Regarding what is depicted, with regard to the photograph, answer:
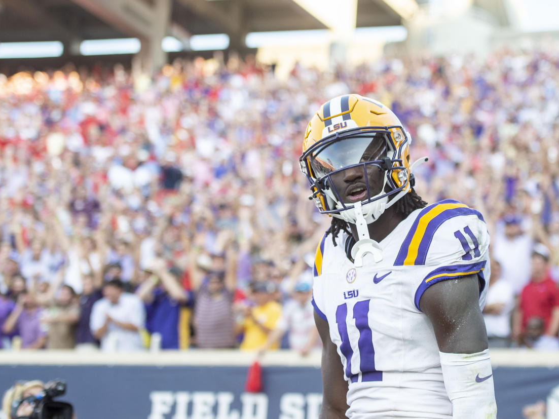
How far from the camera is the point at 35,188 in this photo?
79.8 ft

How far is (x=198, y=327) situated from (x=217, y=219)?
6.15 meters

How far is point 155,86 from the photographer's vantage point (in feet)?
125

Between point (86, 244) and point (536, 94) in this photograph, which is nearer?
point (86, 244)

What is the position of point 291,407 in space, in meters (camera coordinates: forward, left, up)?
(10.43, -0.09, -1.45)

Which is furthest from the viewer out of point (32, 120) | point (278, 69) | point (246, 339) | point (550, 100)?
point (278, 69)

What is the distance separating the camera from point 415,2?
61944 mm

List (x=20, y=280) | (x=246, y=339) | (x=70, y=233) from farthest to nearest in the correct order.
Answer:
(x=70, y=233)
(x=20, y=280)
(x=246, y=339)

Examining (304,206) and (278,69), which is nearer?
(304,206)

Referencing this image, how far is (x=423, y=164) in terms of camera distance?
22.4 meters

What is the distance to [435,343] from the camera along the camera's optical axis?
410cm

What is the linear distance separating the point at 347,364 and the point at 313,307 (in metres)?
0.58

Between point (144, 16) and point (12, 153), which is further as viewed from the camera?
point (144, 16)

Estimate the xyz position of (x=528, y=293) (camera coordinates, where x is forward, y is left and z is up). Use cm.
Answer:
(1308, -228, -77)

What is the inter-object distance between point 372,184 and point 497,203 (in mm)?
13636

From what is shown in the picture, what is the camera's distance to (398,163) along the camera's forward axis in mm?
4397

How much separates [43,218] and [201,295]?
7656 millimetres

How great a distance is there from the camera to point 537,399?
9566 mm

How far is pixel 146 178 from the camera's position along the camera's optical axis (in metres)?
23.7

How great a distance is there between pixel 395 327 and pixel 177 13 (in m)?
60.8

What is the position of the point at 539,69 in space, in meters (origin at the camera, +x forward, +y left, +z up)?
(31.36, -5.71, 3.07)

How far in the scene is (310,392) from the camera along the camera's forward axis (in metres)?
10.4

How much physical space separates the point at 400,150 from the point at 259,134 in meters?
24.0
